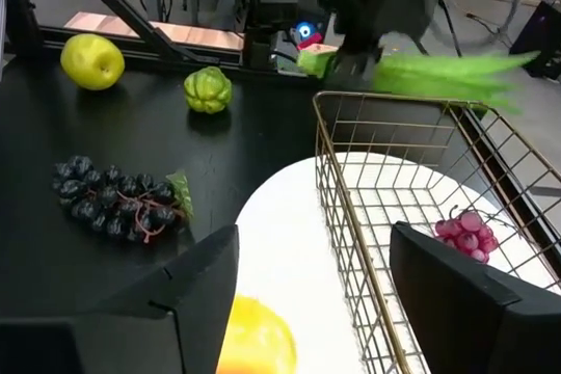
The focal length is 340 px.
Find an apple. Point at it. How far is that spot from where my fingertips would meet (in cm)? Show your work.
Where the fingertips would meet: pixel (322, 243), depth ≈ 10.9 cm
Apple: pixel (91, 57), depth ≈ 45.4 cm
Ahead = object depth − fingertip depth = 45.4 − 10.9 = 34.5 cm
Right of the fingertips ≈ -27.9 cm
Down from the fingertips ≈ -19.2 cm
Distance = √(ahead² + right² + down²) = √(34.5² + (-27.9)² + (-19.2)²) = 48.3 cm
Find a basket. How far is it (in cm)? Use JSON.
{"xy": [418, 161], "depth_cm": 49.6}
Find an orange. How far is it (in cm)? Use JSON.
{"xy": [258, 352], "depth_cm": 23.6}
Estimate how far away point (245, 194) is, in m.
0.400
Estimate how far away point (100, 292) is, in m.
0.295
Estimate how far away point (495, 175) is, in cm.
50.0
